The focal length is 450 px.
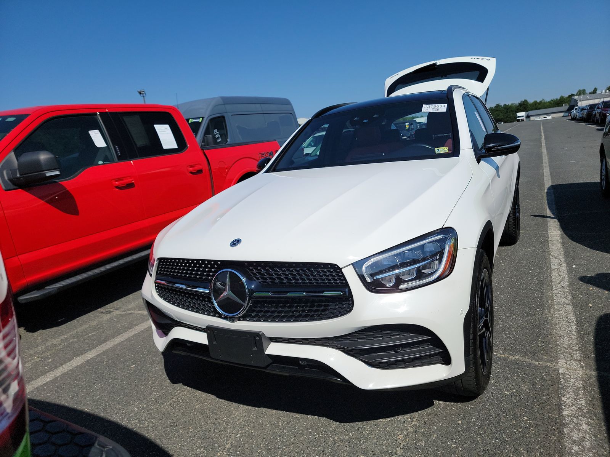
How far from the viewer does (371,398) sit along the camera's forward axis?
8.30 feet

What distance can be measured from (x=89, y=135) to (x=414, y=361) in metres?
3.84

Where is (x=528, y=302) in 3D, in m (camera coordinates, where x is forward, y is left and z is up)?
(3.53, -1.75, -0.58)

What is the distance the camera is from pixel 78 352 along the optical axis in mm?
3518

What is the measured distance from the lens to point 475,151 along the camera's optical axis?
10.2 ft

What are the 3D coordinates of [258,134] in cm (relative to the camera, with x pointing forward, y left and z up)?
(930, 96, 195)

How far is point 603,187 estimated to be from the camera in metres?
6.81

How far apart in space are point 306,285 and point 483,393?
1238 millimetres

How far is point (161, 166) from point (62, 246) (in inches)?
55.0

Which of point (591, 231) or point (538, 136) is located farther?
point (538, 136)

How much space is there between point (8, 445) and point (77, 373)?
253 cm

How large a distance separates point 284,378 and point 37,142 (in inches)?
118

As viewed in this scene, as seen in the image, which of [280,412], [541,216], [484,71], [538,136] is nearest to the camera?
[280,412]

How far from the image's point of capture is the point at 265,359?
208 cm

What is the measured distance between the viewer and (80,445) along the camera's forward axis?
1301 millimetres

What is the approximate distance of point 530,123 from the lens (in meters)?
52.9

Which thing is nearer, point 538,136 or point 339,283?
point 339,283

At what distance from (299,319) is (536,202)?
6488mm

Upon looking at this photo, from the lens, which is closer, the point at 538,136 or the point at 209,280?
the point at 209,280

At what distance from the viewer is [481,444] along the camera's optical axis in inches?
81.8

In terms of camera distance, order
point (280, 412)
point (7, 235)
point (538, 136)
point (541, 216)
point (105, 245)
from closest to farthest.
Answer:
1. point (280, 412)
2. point (7, 235)
3. point (105, 245)
4. point (541, 216)
5. point (538, 136)

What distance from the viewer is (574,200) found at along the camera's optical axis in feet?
23.1

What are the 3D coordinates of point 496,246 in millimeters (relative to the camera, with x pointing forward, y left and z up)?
(3055, -1297, -125)
